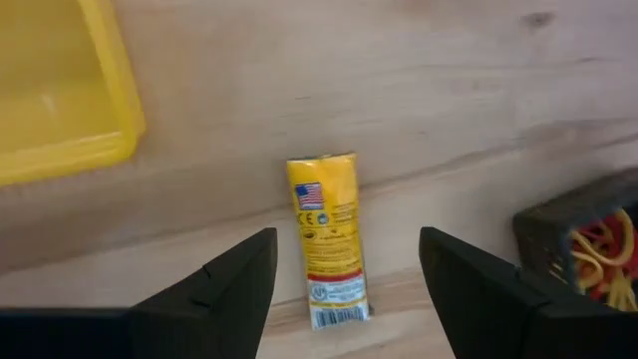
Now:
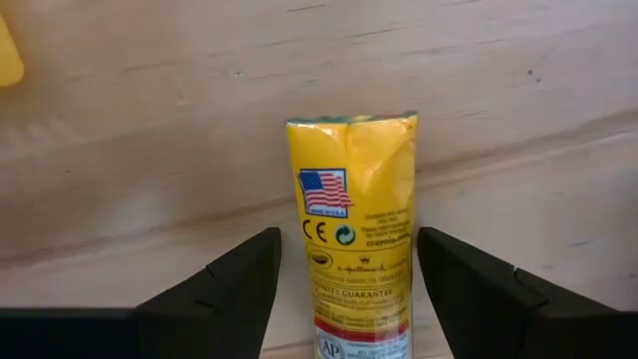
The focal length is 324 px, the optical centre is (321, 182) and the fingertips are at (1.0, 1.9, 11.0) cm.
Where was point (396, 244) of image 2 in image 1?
[351, 221]
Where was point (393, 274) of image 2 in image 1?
[350, 239]
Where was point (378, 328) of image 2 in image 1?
[345, 272]
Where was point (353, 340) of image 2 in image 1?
[331, 281]
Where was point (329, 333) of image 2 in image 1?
[317, 281]
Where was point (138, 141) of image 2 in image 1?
[204, 168]
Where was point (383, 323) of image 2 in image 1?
[347, 269]
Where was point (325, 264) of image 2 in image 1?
[312, 238]
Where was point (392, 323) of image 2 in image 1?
[352, 269]
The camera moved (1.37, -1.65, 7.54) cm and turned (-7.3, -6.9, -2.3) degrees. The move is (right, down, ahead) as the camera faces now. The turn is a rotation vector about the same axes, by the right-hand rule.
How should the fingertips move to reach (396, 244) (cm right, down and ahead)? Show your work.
In image 1: (351, 221)
Lens distortion: small
With the camera's turn undone = (351, 221) rotated by (7.3, 6.9, 2.3) degrees = (390, 182)
Parallax in y = 182 − 244 = -62 px
Pixels from centre = 182 − 182 = 0 px
Depth = (focal length × move down − pixels from centre × move ahead) / parallax = (324 × (-1.65) − 0 × 7.54) / (-62) = (-534.6 − 0) / (-62) = -534.6 / (-62) = 8.6 cm
Right of the camera = (x − centre x) × depth / focal length = (396 − 321) × 8.6 / 324 = 2.0 cm
Down from the camera = (y − centre y) × depth / focal length = (244 − 182) × 8.6 / 324 = 1.6 cm
From the fingertips = (right, down, depth) − fingertips = (2.0, 1.6, 8.6) − (1.0, 1.9, 11.0) = (1.0, -0.3, -2.4) cm
If I closed now, would that point be between the fingertips? maybe
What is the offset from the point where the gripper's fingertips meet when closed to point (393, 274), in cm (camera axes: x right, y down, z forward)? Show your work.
In image 1: (350, 239)
Lens distortion: small
With the camera's turn undone = (350, 239) rotated by (7.3, 6.9, 2.3) degrees = (388, 200)
Parallax in y = 200 − 274 = -74 px
Pixels from centre = 200 − 182 = 18 px
Depth = (focal length × move down − pixels from centre × move ahead) / parallax = (324 × (-1.65) − 18 × 7.54) / (-74) = (-534.6 − 135.72) / (-74) = -670.32 / (-74) = 9.1 cm
Right of the camera = (x − centre x) × depth / focal length = (393 − 321) × 9.1 / 324 = 2.0 cm
Down from the camera = (y − centre y) × depth / focal length = (274 − 182) × 9.1 / 324 = 2.6 cm
From the fingertips = (right, down, depth) − fingertips = (2.0, 2.6, 9.1) − (1.0, 1.9, 11.0) = (1.0, 0.7, -1.9) cm
If I closed now, would that point be between the fingertips? yes
